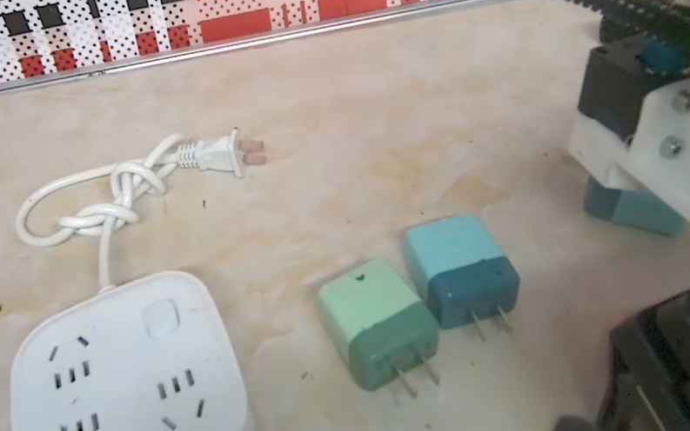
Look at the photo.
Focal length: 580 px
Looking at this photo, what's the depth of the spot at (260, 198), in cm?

37.2

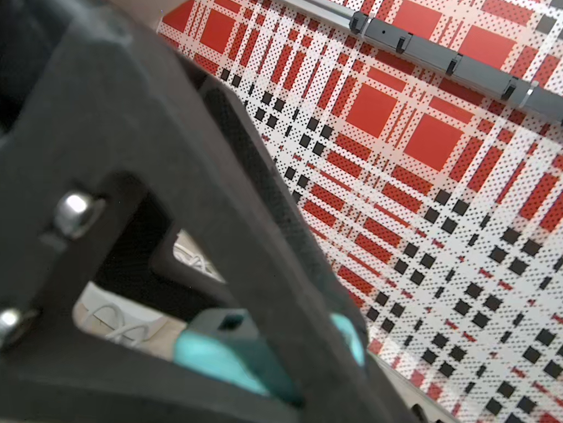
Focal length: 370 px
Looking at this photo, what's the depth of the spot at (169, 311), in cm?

11.3

